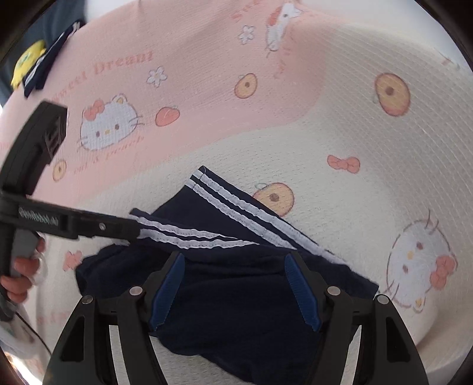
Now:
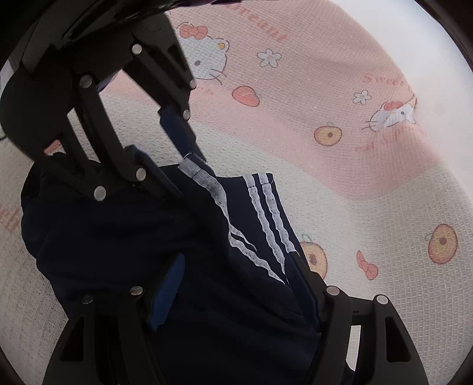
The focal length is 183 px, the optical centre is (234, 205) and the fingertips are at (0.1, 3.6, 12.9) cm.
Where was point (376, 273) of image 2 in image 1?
[358, 163]
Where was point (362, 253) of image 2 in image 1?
[334, 154]
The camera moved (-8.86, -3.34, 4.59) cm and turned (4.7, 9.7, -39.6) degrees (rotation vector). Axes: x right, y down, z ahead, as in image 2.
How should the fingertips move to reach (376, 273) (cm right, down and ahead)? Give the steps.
Match in image 1: (358, 163)
Lens distortion: too large to triangulate
Depth ≈ 22.1 cm
Right of the camera ≈ 23.8 cm
Down from the camera ≈ 11.4 cm
Offset = (right, down, depth) − fingertips = (23.8, 11.4, 22.1) − (0.1, 3.6, 12.9) = (23.7, 7.8, 9.2) cm
Between the fingers? no
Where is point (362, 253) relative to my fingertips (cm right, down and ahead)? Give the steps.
Match in image 1: (334, 154)
Lens distortion: too large to triangulate
Depth ≈ 26.0 cm
Right of the camera ≈ 23.0 cm
Down from the camera ≈ 8.5 cm
Offset = (right, down, depth) − fingertips = (23.0, 8.5, 26.0) − (0.1, 3.6, 12.9) = (22.9, 4.9, 13.1) cm
Between the fingers? no
